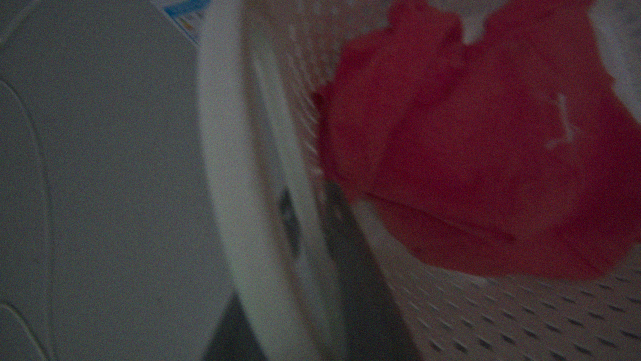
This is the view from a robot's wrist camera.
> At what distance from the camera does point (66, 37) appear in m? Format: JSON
{"answer_m": 0.553}
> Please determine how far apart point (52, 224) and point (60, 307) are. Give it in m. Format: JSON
{"answer_m": 0.179}
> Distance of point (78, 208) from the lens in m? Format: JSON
{"answer_m": 0.513}
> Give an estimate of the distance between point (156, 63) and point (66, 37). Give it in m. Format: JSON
{"answer_m": 0.276}
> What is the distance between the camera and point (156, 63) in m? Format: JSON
{"answer_m": 0.519}
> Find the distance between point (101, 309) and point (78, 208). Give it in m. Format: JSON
{"answer_m": 0.219}
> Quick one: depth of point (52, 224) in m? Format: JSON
{"answer_m": 0.515}
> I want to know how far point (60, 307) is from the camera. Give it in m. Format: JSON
{"answer_m": 0.486}
